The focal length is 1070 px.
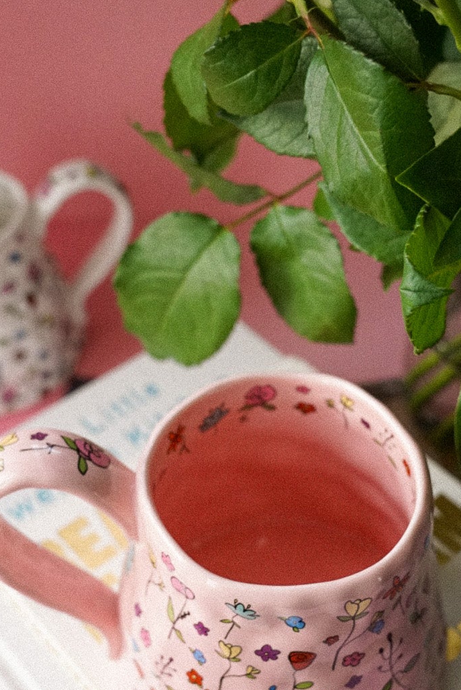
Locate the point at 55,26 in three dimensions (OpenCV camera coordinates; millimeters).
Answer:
(-108, -196, 680)

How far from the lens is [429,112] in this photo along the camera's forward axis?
0.37 metres

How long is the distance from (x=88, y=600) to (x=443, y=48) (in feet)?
0.82

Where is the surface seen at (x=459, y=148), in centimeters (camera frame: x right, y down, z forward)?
(7, -6, 33)

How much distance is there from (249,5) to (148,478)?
329 mm

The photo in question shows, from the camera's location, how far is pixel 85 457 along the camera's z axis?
14.1 inches

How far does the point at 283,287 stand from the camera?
17.5 inches

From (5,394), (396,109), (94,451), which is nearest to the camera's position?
(396,109)

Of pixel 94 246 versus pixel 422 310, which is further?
pixel 94 246

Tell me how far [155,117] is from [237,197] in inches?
11.1

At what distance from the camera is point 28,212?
61 cm

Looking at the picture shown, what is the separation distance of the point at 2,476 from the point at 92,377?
34 cm

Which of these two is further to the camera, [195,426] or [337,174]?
[195,426]

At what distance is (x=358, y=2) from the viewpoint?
0.33 m

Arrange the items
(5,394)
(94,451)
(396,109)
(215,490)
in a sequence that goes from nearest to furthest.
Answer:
(396,109) → (94,451) → (215,490) → (5,394)

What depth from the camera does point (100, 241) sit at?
27.2 inches

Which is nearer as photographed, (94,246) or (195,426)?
(195,426)

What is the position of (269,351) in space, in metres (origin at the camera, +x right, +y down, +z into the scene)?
(0.02, 0.00, 0.60)

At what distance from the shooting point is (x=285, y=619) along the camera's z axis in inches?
12.9

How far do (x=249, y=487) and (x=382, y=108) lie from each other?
19cm

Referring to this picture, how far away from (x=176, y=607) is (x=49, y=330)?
322 millimetres

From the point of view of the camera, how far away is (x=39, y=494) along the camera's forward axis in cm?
53

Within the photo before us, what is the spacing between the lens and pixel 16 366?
639 millimetres
